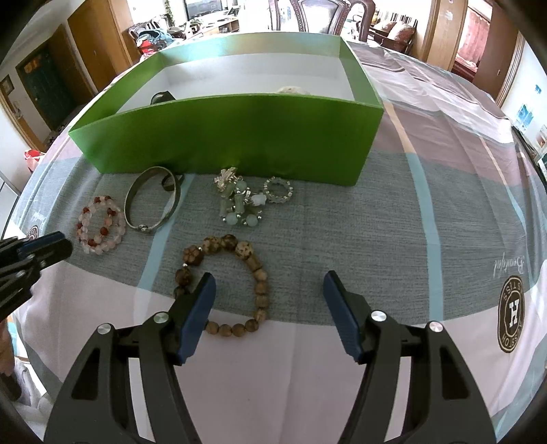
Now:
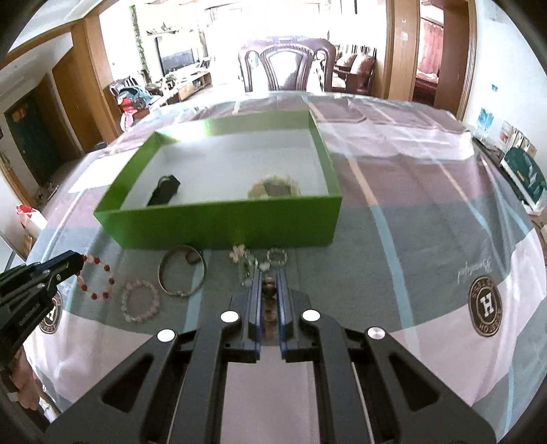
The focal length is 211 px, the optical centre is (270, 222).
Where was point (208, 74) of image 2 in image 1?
[235, 21]
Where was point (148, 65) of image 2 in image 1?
[172, 9]
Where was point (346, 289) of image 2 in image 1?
[367, 251]
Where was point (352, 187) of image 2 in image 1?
[385, 127]
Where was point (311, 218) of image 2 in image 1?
[333, 136]
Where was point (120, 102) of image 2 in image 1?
[139, 45]
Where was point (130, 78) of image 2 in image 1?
[152, 21]
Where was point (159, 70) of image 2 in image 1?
[184, 15]
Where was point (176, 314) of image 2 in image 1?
[138, 252]
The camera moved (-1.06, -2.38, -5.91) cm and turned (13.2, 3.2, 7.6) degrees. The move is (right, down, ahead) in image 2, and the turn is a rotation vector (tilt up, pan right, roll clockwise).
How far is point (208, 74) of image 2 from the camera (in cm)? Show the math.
Same point in image 1: (235, 21)
Lens distortion: too large to triangulate
Depth ≈ 379.3 cm
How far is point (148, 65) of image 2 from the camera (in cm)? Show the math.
Same point in image 1: (172, 9)
Lens distortion: too large to triangulate
Depth ≈ 244.2 cm
